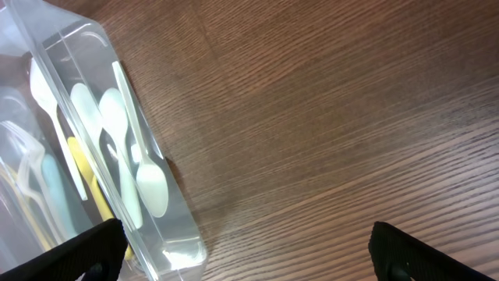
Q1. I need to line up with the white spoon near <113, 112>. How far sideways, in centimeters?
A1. left 14.6 centimeters

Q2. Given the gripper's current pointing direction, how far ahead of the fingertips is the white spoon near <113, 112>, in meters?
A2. 0.187 meters

